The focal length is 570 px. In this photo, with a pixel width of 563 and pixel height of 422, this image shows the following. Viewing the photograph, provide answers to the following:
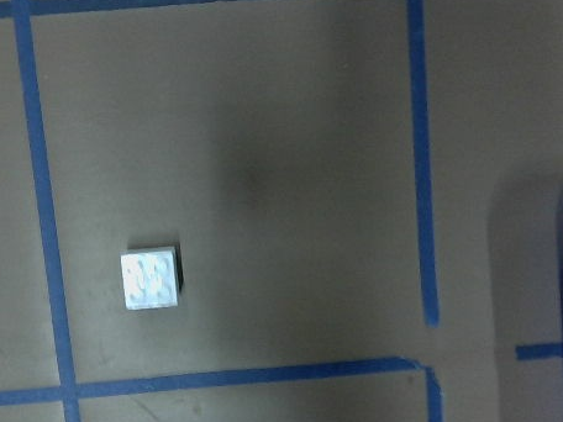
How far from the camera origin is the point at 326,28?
0.350 m

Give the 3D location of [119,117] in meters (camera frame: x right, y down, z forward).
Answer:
(-0.099, -0.057, 0.344)

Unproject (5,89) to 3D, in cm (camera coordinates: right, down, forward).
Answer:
(-16.6, -7.3, 33.6)

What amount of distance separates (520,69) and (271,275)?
0.198 m

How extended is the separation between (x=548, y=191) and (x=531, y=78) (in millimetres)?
71

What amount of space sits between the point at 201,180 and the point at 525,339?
232 mm

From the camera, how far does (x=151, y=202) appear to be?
35.0 cm

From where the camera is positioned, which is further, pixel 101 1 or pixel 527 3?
pixel 527 3

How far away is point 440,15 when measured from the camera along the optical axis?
1.166 feet

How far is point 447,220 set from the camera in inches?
14.44

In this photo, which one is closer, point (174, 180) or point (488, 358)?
point (174, 180)

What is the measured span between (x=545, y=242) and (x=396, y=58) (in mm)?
149

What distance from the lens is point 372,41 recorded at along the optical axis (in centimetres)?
35.3

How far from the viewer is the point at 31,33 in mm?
335

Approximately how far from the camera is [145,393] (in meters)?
0.362

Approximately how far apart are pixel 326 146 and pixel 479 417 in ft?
0.672

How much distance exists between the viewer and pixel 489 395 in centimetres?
37.9

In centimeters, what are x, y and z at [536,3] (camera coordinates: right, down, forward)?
(15.3, -12.5, 35.9)

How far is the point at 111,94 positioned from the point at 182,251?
105mm

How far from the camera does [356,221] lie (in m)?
0.362
